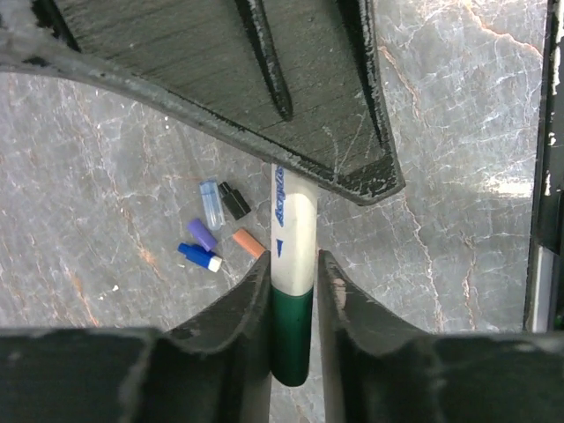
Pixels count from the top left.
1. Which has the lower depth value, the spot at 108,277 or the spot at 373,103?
the spot at 373,103
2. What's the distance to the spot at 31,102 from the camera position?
14.8in
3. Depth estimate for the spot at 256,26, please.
3.0in
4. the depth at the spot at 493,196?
10.7in
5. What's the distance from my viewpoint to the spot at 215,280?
14.2in
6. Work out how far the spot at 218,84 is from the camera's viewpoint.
3.1in
